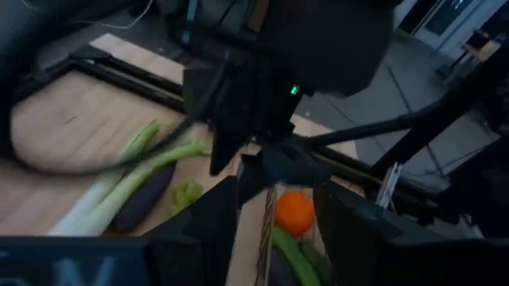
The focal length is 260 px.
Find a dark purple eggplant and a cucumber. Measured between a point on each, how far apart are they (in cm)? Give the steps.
Dark purple eggplant: pixel (138, 206), depth ≈ 37.4 cm
Cucumber: pixel (283, 241), depth ≈ 41.8 cm
Difference across the image ≈ 22.6 cm
Depth difference = 41.8 - 37.4 = 4.4 cm
Total distance = sqrt(difference across the image^2 + depth difference^2) = sqrt(22.6^2 + 4.4^2) = 23.0 cm
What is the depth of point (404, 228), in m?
0.063
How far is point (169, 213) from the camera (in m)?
0.414
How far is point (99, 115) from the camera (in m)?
0.491
